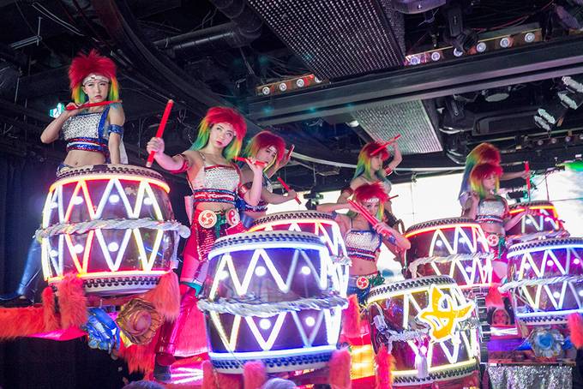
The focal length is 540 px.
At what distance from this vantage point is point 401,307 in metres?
2.58

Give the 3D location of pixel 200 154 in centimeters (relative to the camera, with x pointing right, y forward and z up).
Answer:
(-56, 330, 24)

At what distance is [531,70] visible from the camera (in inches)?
176

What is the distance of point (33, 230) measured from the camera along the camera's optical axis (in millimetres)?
5047

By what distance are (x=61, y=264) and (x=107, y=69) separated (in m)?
1.25

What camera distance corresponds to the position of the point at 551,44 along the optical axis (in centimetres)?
432

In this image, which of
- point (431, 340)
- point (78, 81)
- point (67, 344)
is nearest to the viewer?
point (431, 340)

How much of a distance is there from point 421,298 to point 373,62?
256 centimetres

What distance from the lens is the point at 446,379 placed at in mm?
2471

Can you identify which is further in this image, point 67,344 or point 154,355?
point 67,344

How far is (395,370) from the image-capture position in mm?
2559

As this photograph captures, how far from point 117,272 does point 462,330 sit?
1.59 m

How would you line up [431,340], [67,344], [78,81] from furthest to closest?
1. [67,344]
2. [78,81]
3. [431,340]

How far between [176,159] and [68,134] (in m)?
0.59

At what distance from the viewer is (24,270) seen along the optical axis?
4547mm

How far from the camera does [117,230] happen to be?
2346 millimetres

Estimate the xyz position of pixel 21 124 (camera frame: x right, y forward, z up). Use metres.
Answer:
(-2.30, 4.59, 0.59)

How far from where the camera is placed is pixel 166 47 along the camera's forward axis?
4.49 meters

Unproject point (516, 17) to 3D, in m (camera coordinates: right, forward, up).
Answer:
(1.90, 4.55, 1.49)

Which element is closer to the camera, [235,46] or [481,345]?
[481,345]

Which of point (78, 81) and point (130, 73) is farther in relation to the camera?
point (130, 73)

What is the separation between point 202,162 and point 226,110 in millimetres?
376

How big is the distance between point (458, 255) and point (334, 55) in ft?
6.09
